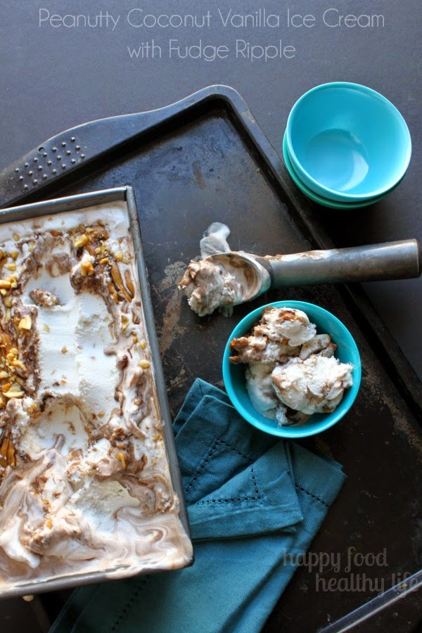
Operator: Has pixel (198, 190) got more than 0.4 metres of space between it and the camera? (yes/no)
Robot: Yes
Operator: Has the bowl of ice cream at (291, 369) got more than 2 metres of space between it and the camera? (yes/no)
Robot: No
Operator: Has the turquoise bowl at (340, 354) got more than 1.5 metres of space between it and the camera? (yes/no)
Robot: No
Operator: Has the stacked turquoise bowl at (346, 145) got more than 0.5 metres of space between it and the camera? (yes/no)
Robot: Yes
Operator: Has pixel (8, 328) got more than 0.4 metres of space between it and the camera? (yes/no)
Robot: Yes
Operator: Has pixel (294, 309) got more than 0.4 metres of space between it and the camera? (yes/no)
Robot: Yes
